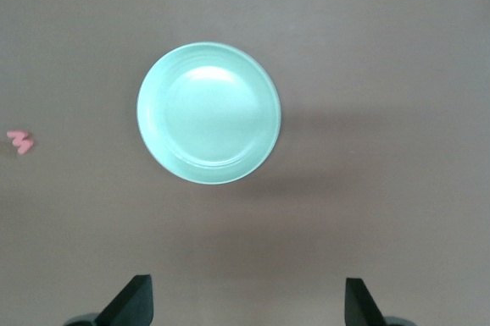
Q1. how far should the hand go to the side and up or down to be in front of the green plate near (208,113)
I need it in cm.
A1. left by 8.0 centimeters, up by 9.8 centimeters

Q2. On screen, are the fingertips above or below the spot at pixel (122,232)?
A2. below

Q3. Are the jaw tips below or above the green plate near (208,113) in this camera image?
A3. below

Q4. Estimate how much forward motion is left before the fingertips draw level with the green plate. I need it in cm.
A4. approx. 32.8 centimeters

